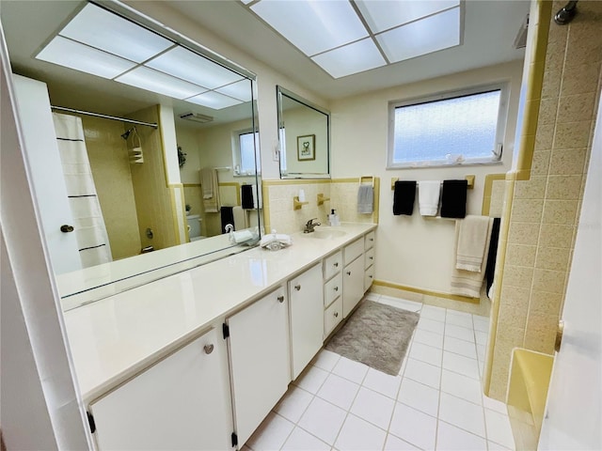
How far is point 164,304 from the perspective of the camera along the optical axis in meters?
0.99

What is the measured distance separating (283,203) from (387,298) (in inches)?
62.3

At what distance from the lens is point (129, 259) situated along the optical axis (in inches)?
48.7

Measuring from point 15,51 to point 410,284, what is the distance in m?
3.08

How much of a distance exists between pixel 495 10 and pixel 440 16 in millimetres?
288

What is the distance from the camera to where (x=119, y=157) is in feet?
3.89

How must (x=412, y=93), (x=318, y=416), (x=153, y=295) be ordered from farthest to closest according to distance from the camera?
(x=412, y=93)
(x=318, y=416)
(x=153, y=295)

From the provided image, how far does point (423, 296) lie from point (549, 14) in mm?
2244

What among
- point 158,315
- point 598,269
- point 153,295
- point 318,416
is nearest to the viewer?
point 598,269

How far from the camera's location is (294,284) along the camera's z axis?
1.34 meters

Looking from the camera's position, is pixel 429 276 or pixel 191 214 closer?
pixel 191 214

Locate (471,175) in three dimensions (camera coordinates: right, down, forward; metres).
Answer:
(1.52, -0.45, 2.15)

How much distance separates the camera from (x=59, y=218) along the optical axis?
102 centimetres

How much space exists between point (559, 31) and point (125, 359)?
203 centimetres

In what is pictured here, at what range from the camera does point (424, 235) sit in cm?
246

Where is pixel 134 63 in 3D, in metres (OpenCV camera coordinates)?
(-0.85, -0.83, 1.23)

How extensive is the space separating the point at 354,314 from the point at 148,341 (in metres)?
1.94

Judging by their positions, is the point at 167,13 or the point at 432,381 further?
the point at 432,381

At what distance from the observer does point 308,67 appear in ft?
6.37

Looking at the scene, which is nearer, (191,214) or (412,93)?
(191,214)

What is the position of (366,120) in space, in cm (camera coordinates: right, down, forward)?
(69, -111, 256)

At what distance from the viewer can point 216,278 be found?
49.6 inches

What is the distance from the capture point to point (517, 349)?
1.28m
